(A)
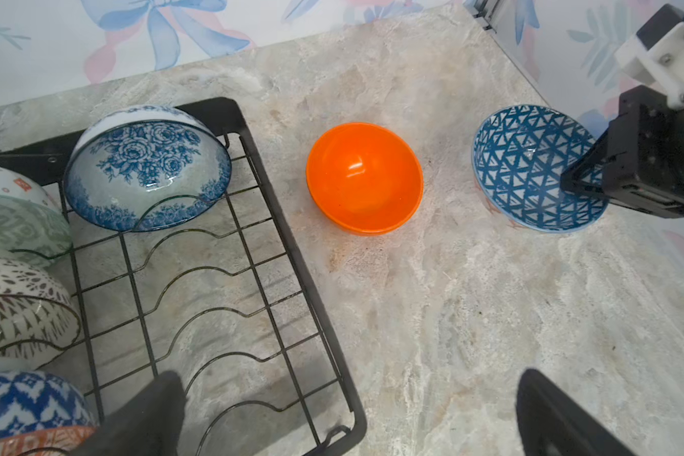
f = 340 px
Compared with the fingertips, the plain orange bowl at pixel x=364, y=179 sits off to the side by 0.7 inches to the right.
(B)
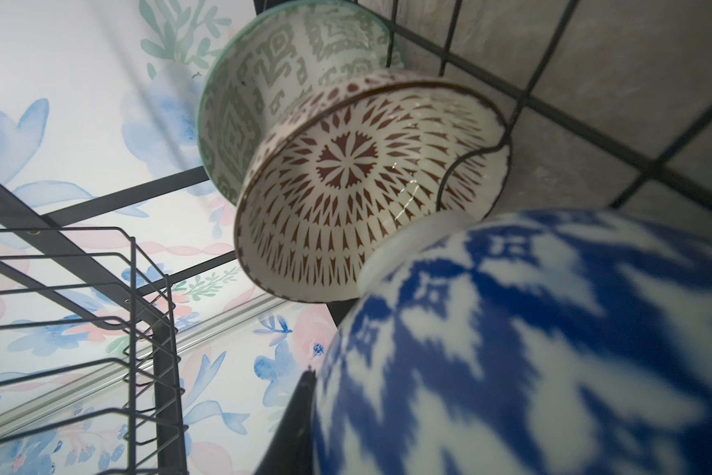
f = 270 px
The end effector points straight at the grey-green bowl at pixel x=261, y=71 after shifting 1.2 inches to the left and 3.6 inches up.
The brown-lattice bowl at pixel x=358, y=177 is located 3.8 inches from the end effector's fingertips.
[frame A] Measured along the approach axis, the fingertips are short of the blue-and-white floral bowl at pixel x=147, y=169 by 9.1 inches.
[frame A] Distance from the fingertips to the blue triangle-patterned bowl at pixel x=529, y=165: 12.1 inches.
